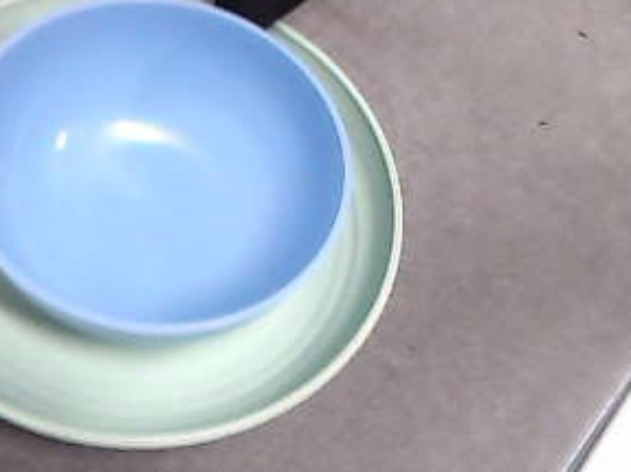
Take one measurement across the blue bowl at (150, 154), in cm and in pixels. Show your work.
Physical span ≈ 15.1 cm
Edge pixels: (19, 35), (280, 296)
Apparent span = √((280 − 19)² + (296 − 35)²) = 369 px
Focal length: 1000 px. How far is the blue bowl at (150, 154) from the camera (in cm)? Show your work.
Distance from the camera = focal length × physical span / apparent span = 1000 × 15.1 / 369 = 40.9 cm
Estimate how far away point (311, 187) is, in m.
0.432
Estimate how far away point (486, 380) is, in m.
0.426
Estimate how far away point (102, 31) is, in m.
0.430
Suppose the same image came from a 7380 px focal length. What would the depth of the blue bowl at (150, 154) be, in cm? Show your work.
Distance from the camera = focal length × physical span / apparent span = 7380 × 15.1 / 369 = 302.0 cm
